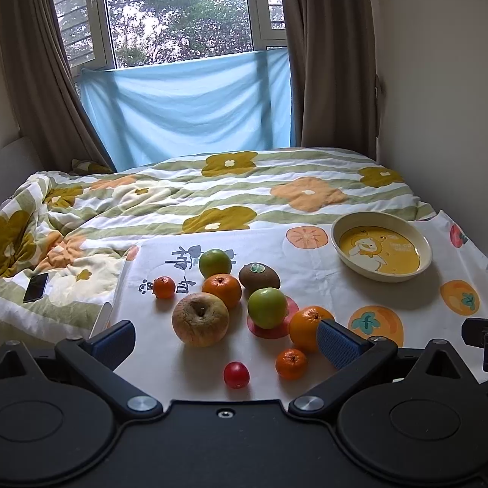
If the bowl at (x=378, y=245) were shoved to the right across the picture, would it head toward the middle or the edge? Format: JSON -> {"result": "the edge"}
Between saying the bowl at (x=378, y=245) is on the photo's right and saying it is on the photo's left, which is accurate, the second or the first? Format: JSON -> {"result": "the first"}
